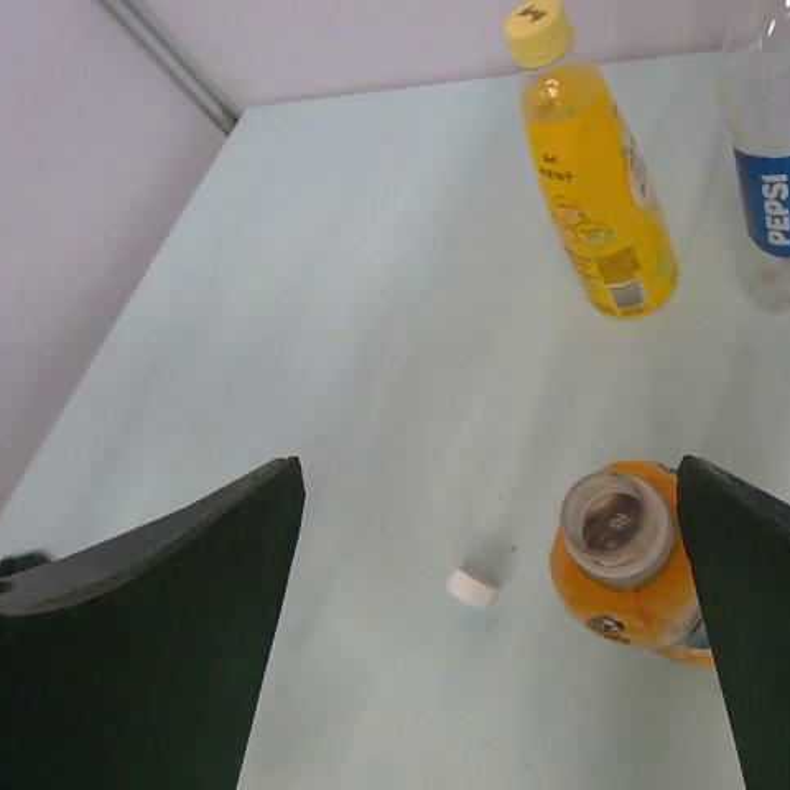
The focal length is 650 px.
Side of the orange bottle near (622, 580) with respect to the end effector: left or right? right
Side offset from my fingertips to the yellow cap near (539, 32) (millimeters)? right: 22 millimeters
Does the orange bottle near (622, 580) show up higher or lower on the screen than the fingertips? lower
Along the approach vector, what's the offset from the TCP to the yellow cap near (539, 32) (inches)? roughly 9.2 inches
